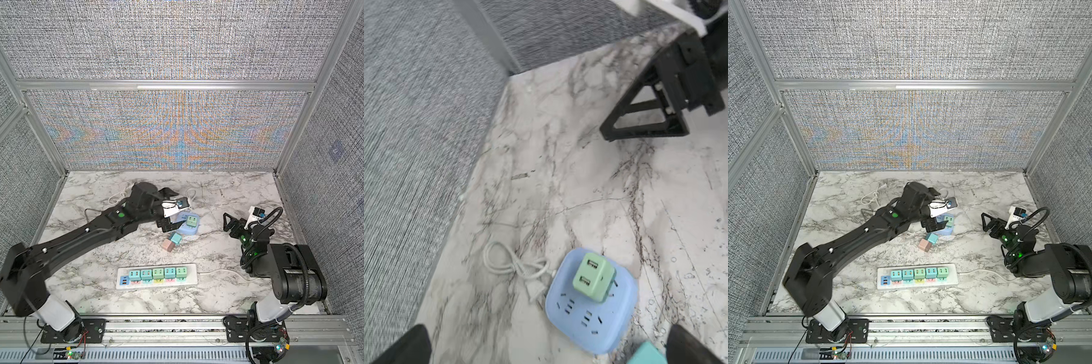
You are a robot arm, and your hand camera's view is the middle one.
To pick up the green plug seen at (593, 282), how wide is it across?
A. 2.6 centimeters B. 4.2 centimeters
B
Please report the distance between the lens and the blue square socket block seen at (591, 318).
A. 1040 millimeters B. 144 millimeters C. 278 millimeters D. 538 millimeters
C
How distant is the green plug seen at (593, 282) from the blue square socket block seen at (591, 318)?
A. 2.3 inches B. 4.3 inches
A
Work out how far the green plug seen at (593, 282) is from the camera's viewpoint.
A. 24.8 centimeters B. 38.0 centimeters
A
